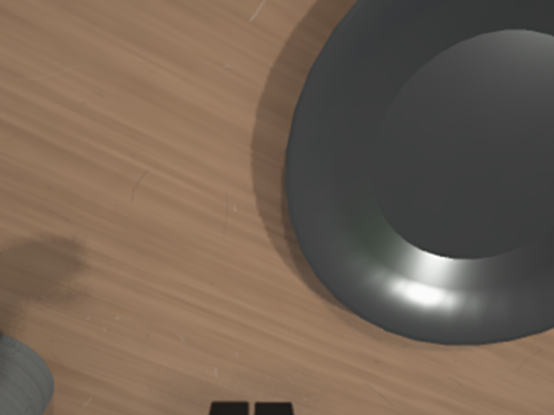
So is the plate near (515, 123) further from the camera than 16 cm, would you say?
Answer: Yes
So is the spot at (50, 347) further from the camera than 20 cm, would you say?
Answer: Yes
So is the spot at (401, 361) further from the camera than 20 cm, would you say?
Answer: Yes
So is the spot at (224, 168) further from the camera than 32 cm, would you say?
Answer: No
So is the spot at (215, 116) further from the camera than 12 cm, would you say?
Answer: Yes
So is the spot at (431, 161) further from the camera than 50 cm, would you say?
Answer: No
